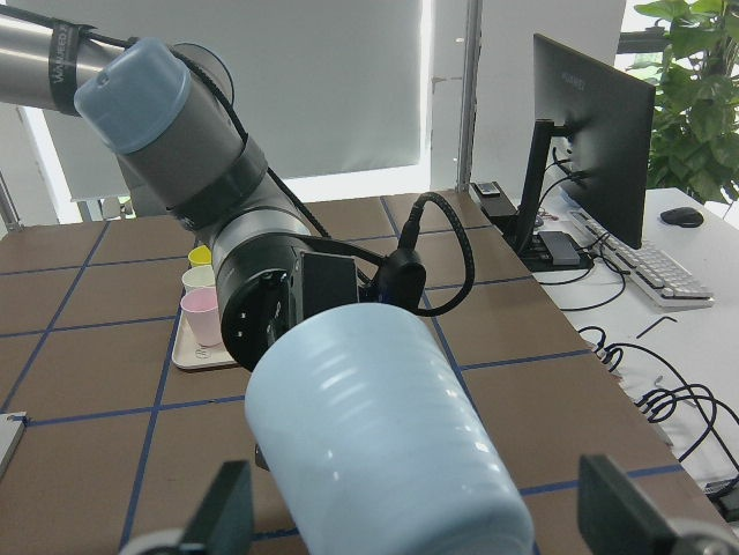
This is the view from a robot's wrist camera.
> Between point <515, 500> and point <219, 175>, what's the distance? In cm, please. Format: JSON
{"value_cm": 30.4}
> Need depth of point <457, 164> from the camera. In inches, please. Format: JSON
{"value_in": 58.0}
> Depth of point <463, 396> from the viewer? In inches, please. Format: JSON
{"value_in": 6.8}
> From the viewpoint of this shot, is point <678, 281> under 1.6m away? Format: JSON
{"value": true}
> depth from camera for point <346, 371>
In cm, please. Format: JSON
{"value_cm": 16.4}
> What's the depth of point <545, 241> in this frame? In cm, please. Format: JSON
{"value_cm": 135.4}
